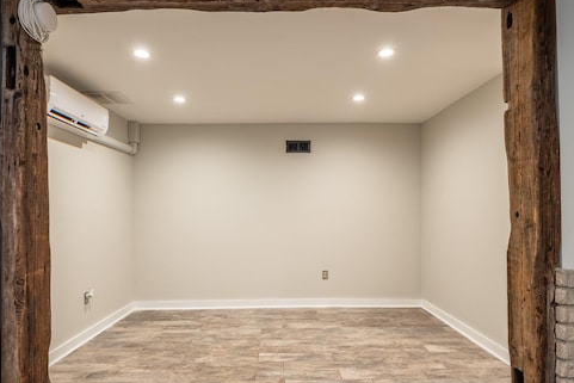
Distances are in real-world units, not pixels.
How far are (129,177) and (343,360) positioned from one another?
11.4ft

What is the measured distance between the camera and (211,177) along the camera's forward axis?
5.45 meters

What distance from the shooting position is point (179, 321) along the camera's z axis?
15.7 feet

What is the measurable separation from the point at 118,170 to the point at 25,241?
332 centimetres

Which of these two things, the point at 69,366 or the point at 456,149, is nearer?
the point at 69,366

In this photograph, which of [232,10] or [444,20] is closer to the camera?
[232,10]

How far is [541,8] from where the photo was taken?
1.78m

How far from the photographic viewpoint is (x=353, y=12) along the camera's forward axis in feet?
7.82

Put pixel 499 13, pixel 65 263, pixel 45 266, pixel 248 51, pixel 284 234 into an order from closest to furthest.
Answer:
pixel 45 266 < pixel 499 13 < pixel 248 51 < pixel 65 263 < pixel 284 234

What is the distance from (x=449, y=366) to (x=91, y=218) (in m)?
3.59

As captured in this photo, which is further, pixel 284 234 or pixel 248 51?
pixel 284 234

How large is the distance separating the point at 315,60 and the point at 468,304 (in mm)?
2827

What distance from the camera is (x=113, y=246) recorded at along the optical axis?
15.7 ft

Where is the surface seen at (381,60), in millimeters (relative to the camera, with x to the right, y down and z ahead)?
(711, -986, 3142)

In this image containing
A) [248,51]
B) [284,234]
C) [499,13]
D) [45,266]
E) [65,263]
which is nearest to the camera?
[45,266]

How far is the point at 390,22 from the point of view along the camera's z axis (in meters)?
2.51

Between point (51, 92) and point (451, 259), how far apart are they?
4077 mm

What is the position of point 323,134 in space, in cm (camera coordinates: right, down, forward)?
(49, -75, 545)

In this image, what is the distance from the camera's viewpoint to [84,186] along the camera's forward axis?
412 cm

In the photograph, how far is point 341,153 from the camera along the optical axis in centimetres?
545

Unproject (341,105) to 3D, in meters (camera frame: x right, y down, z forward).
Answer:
(0.60, -0.93, 4.54)

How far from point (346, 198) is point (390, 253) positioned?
925 mm

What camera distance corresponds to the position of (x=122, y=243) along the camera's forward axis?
16.5 ft
